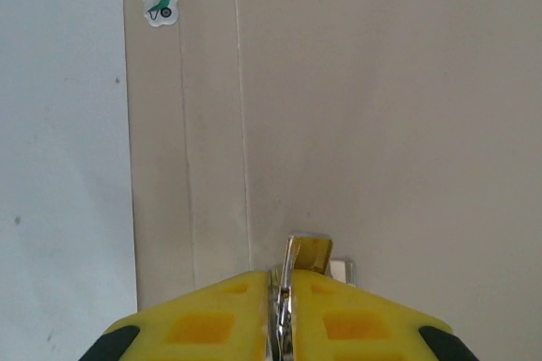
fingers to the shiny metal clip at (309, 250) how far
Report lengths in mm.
35mm
